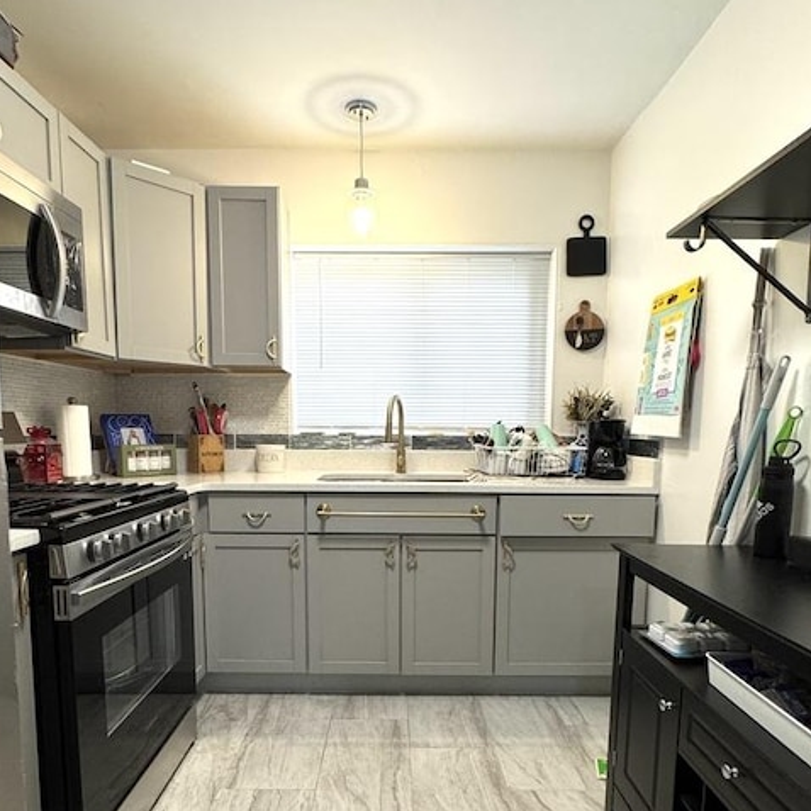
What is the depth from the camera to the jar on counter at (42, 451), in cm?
229.5
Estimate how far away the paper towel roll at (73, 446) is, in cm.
238.9
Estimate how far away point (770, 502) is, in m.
1.55
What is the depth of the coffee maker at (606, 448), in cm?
274.8
